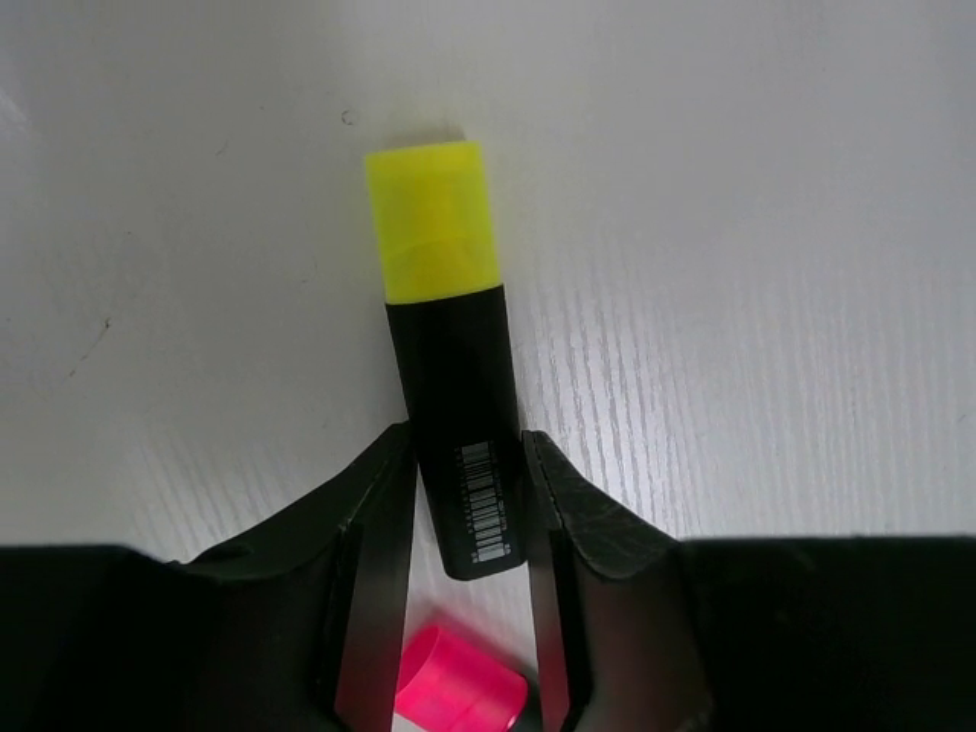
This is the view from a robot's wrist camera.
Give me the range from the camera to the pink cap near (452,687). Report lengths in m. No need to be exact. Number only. 0.16
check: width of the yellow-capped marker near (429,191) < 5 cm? Yes.
